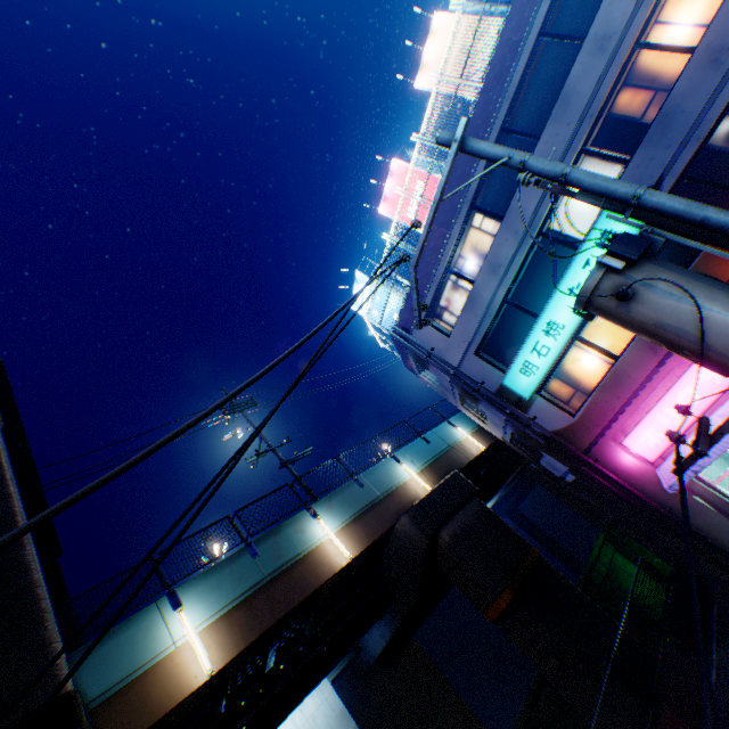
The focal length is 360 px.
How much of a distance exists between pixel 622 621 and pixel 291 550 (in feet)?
35.0

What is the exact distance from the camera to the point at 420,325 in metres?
6.09

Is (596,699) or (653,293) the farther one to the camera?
(596,699)

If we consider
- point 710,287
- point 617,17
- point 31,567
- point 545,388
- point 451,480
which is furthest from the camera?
point 451,480

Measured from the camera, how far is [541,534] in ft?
180

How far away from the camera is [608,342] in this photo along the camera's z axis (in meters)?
13.1

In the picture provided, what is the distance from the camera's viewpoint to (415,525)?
14062 mm

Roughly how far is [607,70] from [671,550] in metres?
17.1

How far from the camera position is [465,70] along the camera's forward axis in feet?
46.0

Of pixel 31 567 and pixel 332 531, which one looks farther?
pixel 332 531

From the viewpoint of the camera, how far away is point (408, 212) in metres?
19.0

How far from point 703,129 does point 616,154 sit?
2198 mm

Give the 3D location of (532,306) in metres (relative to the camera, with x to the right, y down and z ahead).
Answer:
(6.77, -2.32, 14.69)

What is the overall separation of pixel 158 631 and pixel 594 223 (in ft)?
58.5

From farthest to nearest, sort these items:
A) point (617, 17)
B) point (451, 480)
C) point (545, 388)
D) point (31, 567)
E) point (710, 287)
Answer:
point (451, 480), point (545, 388), point (617, 17), point (31, 567), point (710, 287)

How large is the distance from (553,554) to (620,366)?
52423 millimetres

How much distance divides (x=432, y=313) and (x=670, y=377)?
946cm

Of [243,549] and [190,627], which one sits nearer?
[190,627]

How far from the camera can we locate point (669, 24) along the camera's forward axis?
10.4 metres

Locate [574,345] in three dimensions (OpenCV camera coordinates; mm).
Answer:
(8022, -717, 13914)

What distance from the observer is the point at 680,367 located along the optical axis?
1183 cm

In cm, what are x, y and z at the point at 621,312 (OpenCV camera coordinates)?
(281, -57, 398)

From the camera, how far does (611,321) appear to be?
420 cm
